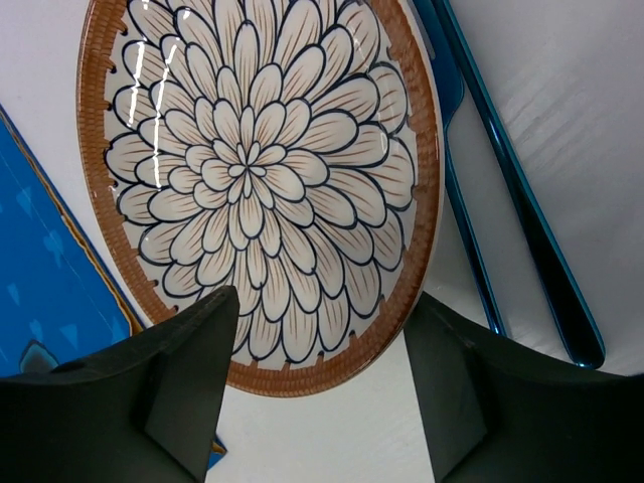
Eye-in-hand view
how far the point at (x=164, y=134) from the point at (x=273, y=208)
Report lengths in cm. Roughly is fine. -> I get 8 cm.
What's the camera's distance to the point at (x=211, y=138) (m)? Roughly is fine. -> Close to 0.20 m.
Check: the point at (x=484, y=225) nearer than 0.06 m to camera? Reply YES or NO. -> NO.
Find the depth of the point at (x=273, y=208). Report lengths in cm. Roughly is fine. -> Its depth is about 19 cm.
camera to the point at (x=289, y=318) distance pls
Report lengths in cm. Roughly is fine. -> Estimated at 19 cm.
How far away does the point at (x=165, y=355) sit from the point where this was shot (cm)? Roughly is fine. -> 8 cm.
